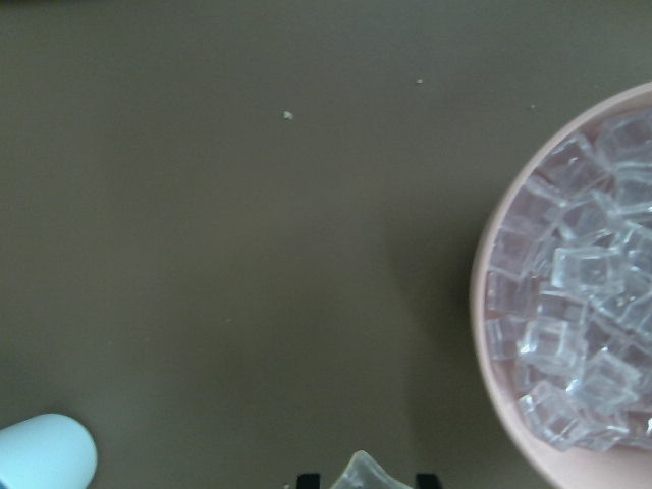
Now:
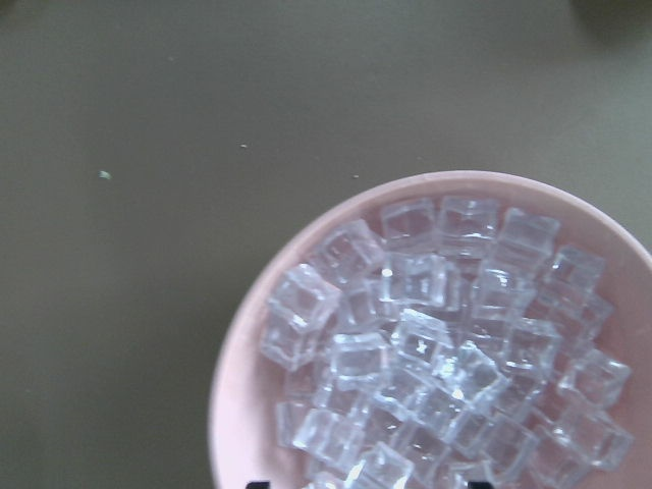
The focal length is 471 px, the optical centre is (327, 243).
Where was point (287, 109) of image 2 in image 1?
[462, 43]
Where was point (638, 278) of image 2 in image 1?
out of view
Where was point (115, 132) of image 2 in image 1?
[295, 75]
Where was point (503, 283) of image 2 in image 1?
out of view
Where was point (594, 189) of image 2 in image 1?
out of view
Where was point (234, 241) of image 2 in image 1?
[413, 177]
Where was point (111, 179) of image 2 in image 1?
[295, 120]
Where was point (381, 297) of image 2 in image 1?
[610, 209]
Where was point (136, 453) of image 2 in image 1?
[325, 382]
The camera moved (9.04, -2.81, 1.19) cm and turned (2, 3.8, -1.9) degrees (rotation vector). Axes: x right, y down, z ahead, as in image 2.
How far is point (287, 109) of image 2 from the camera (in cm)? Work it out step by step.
In image 1: (462, 43)
Lens distortion: small
With the camera's turn undone = (462, 43) rotated by (-2, -3.8, 1.9) degrees = (433, 69)
Shift in x = 433 - 287 = 146 px
Pixels from centre = 433 - 327 = 106 px
Depth = (focal length * move right - pixels from centre * move ahead) / shift = (471 * 9.04 - 106 * 1.19) / 146 = (4257.84 - 126.14) / 146 = 4131.7 / 146 = 28.3 cm
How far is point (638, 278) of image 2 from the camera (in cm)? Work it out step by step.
In image 1: out of view, so can't triangulate
Depth ≈ 19.7 cm
